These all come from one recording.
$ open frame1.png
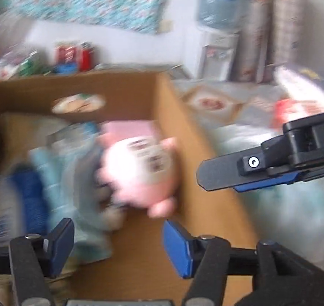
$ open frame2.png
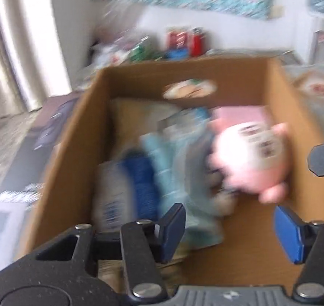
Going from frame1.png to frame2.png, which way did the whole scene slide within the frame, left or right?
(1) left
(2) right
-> 2
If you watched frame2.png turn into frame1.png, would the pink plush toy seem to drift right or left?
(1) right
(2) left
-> 2
